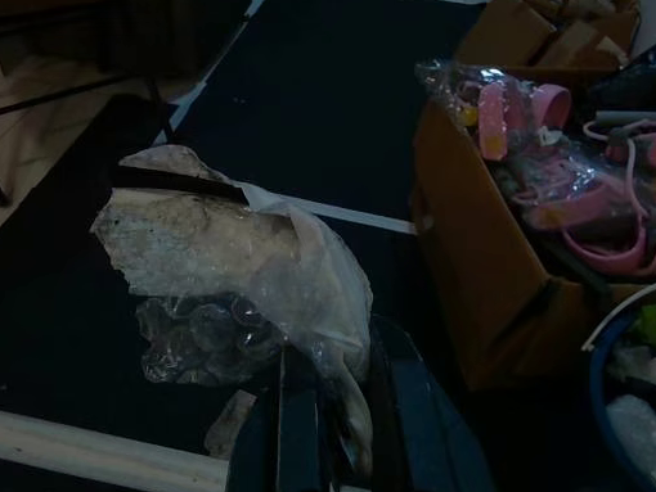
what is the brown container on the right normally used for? it's normally used for storing or shipping things.
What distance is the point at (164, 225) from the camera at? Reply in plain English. I'd say 10.1 cm.
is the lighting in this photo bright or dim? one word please dim
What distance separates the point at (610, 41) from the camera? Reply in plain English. The camera is 117.2 cm from the point at (610, 41).
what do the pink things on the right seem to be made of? they look like they're made of plastic.
